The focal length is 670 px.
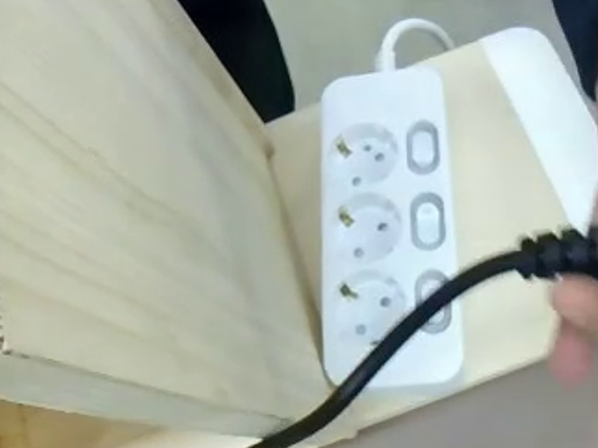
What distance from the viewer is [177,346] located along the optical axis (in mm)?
170

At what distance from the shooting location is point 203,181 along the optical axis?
0.839ft

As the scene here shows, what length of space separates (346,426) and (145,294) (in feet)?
0.657

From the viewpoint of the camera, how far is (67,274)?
0.432ft

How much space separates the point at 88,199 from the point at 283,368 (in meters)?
0.130

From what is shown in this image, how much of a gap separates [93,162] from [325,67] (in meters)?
1.555

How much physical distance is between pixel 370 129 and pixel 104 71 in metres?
0.200

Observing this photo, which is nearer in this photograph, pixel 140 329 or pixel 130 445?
pixel 140 329

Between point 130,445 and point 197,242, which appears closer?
point 197,242

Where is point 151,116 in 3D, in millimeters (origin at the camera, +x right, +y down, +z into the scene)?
(-50, -37, 222)

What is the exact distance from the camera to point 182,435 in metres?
0.355

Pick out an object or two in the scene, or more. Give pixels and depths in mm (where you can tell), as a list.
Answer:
- white base board [535, 106]: 384 mm
- cable [374, 363]
- white power strip [390, 220]: 346 mm

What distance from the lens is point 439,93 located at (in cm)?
36.3

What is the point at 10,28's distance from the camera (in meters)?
0.142

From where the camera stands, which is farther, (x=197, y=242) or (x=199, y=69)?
(x=199, y=69)

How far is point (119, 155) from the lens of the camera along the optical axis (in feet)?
0.597

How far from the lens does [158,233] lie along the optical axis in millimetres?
190

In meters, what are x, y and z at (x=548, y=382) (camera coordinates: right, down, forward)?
(0.148, 0.093, 0.373)
